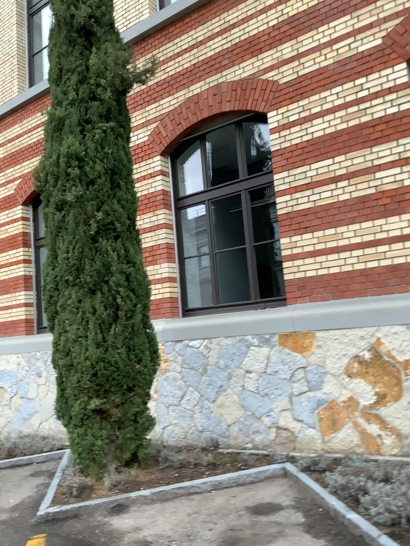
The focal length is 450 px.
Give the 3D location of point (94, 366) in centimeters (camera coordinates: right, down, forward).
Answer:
(-109, 99, 447)

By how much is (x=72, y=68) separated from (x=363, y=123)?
3132mm

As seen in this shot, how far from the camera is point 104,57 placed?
4762 millimetres

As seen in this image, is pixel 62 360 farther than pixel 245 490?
Yes

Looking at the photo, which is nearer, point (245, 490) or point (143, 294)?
point (245, 490)

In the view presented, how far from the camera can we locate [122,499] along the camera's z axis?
4.12m

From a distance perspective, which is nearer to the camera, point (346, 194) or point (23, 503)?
point (23, 503)

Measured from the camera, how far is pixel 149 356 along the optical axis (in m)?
4.81

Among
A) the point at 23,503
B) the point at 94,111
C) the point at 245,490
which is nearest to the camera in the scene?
the point at 245,490

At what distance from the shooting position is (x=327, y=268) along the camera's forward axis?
4980 millimetres

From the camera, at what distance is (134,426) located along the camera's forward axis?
15.3 feet

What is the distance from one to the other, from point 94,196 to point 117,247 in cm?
58

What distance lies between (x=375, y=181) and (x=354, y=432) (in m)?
2.55

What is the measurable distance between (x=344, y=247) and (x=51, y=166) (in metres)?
3.20

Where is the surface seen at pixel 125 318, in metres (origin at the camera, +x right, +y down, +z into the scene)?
(-0.79, 0.51, 4.59)

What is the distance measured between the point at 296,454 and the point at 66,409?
233cm

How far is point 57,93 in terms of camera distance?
4.88 m

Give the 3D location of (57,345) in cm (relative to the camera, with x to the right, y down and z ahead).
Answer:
(-149, 80, 462)

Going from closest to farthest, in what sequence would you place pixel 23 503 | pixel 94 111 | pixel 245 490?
pixel 245 490, pixel 23 503, pixel 94 111

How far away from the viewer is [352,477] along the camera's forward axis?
3490 mm

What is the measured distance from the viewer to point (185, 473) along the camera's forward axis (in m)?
4.56

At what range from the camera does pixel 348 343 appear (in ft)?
15.3

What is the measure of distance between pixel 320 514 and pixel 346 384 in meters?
1.53
